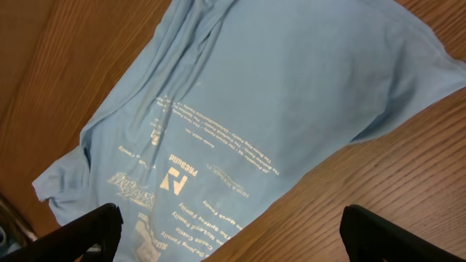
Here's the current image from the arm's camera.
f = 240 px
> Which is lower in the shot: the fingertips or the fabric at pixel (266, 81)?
The fingertips
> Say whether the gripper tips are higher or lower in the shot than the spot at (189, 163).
Lower
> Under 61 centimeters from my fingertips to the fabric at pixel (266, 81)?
Yep
